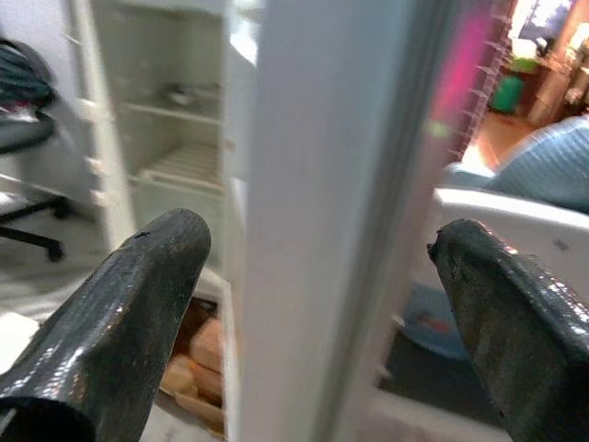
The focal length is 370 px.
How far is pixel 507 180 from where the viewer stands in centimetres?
37.7

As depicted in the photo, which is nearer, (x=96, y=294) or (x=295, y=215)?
(x=96, y=294)

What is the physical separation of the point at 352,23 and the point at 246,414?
0.369 metres

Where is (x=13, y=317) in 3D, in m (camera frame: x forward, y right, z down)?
(1.105, -0.841, 0.294)

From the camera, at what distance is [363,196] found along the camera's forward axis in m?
0.238

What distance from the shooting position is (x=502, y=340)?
0.072 m

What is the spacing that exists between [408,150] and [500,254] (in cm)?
15.0

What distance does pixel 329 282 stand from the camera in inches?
11.03

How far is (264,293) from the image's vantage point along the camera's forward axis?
303 mm

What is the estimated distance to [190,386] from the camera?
3.031ft

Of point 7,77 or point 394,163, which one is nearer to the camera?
point 394,163

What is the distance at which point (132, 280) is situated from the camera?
0.065 meters

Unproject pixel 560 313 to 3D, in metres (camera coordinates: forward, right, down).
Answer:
(0.061, 0.044, 0.016)

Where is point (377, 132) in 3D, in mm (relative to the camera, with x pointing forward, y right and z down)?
(216, 48, -50)

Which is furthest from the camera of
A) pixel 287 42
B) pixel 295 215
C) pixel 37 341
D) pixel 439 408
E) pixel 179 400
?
pixel 179 400

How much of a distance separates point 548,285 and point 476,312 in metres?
0.019

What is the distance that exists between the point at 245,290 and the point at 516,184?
288 mm

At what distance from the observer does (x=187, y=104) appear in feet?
2.883

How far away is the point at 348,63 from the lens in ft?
0.682

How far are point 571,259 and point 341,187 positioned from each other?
0.272 metres

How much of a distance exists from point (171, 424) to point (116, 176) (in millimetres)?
603

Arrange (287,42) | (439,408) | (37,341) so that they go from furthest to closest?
(439,408), (287,42), (37,341)

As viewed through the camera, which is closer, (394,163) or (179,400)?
(394,163)
